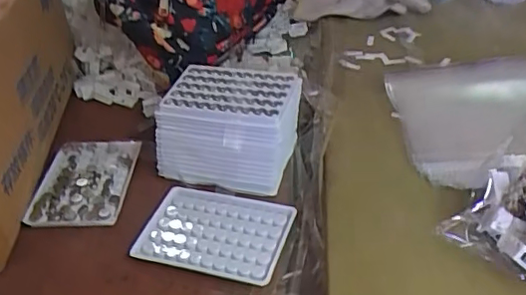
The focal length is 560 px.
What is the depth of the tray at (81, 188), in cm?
59.2
